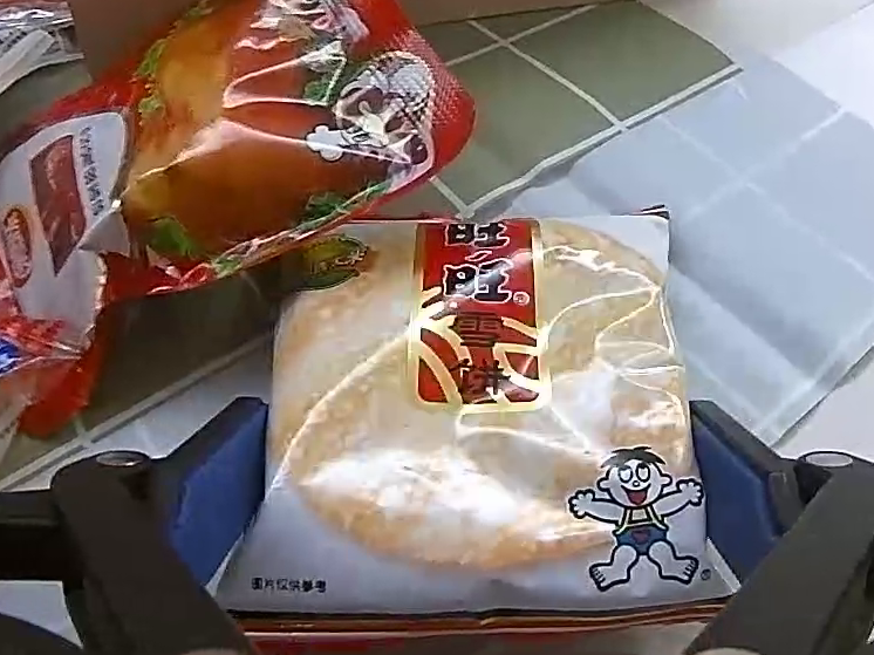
> what depth is the red snack packet near (294, 101) at
[A] 26.1 cm
[B] 38.1 cm
[C] 17.9 cm
[C] 17.9 cm
> What's the grasp width for the small snack near (476, 434)?
[A] 2.9 cm
[B] 1.9 cm
[C] 4.3 cm
[D] 6.4 cm
[D] 6.4 cm
> Depth of the small snack near (476, 434) from the viewer?
[A] 7.6 cm
[B] 35.4 cm
[C] 12.7 cm
[D] 21.2 cm
[C] 12.7 cm
